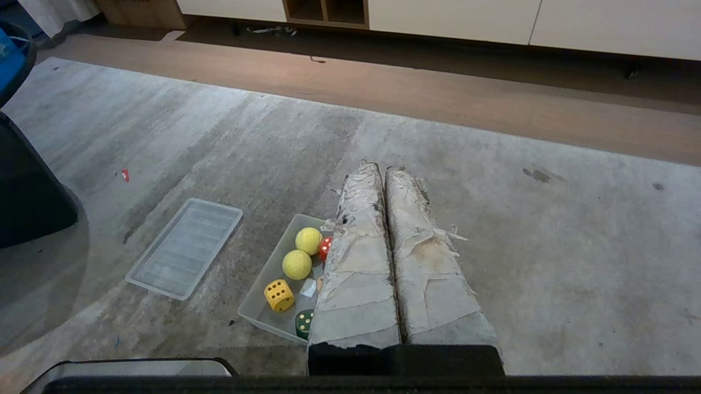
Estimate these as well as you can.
Q1. How far is the yellow die seen at x=278, y=293 from where the picture was taken, in cm? Answer in JSON.
A1. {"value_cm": 74.5}

Q2. 4 centimetres of clearance, enough for the tennis ball seen at x=298, y=260? Answer in JSON.
A2. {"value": false}

Q3. Please compare the box seen at x=147, y=18 and the tennis ball seen at x=298, y=260 and say which is nearer to the camera. Answer in JSON.
A3. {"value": "tennis ball"}

